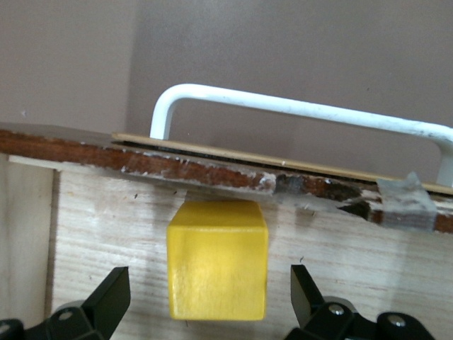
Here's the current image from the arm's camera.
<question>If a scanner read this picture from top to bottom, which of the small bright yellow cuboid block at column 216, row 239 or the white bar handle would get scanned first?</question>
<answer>the white bar handle</answer>
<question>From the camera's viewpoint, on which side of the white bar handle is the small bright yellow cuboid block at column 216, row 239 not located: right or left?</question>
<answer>right</answer>
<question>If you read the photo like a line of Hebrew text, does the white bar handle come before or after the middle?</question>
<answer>before</answer>
